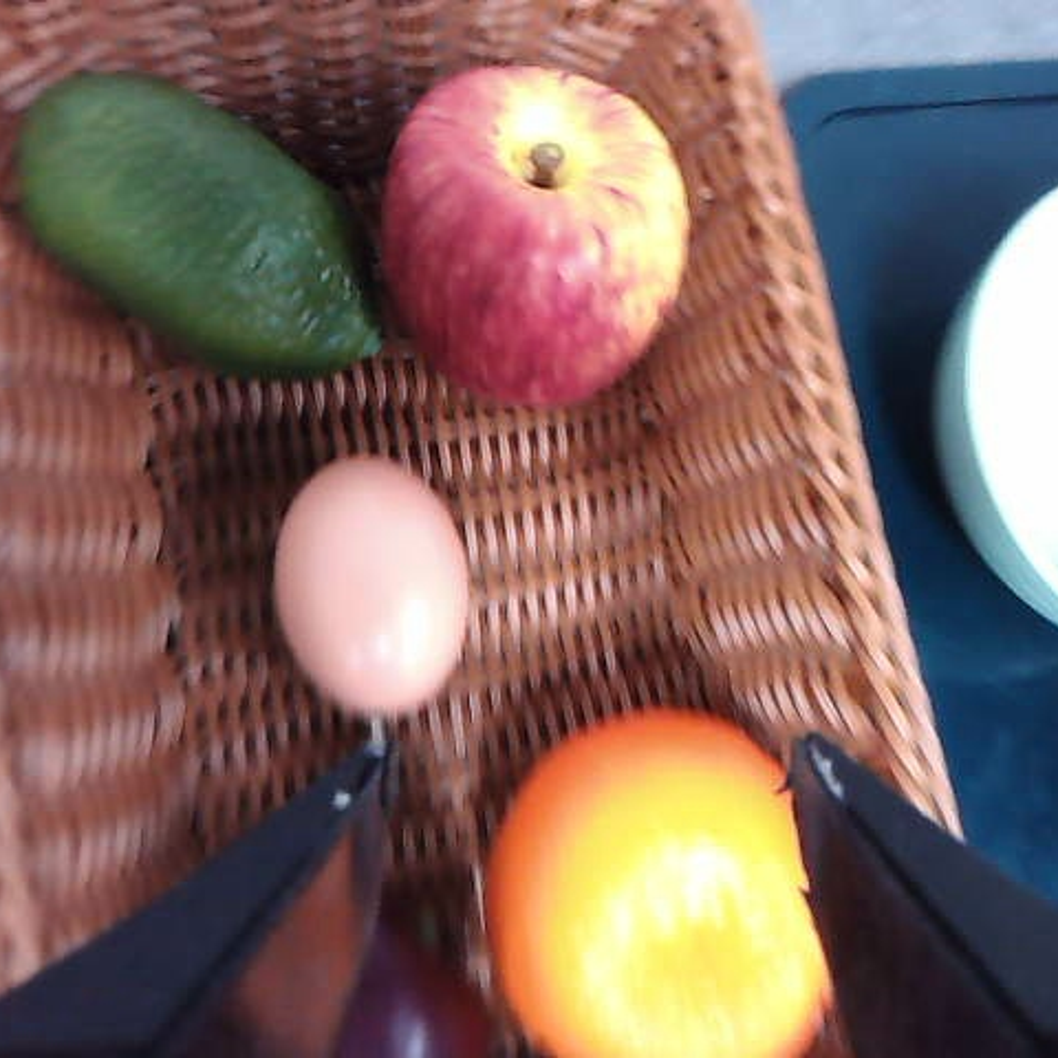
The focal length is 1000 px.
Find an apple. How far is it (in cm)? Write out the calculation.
Position in the image: (534, 232)
Edges: (534, 67), (534, 404)
Size in the image = 404 - 67 = 337 px
Real size ≈ 7.5 cm
Depth = focal length · real size / size in the image = 1000 · 7.5 / 337 = 22.3 cm
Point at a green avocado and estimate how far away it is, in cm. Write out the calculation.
Position in the image: (157, 192)
Edges: (143, 319), (264, 137)
Size in the image = √((264 - 143)² + (319 - 137)²) = 219 px
Real size ≈ 4.8 cm
Depth = focal length · real size / size in the image = 1000 · 4.8 / 219 = 21.9 cm
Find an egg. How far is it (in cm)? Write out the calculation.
Position in the image: (371, 560)
Edges: (371, 459), (371, 715)
Size in the image = 715 - 459 = 256 px
Real size ≈ 5.8 cm
Depth = focal length · real size / size in the image = 1000 · 5.8 / 256 = 22.7 cm
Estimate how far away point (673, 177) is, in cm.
22.0
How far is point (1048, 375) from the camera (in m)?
0.313
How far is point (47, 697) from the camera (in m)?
0.204
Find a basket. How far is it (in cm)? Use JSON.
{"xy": [675, 538], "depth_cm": 27.4}
